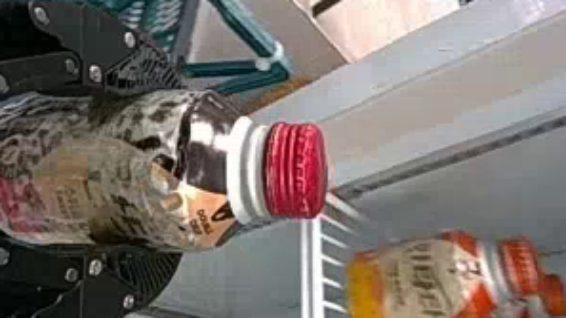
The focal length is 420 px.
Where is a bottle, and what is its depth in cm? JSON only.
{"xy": [153, 170], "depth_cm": 13.3}
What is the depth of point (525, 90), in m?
0.26
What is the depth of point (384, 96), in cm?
26.1
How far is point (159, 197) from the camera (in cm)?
13.3
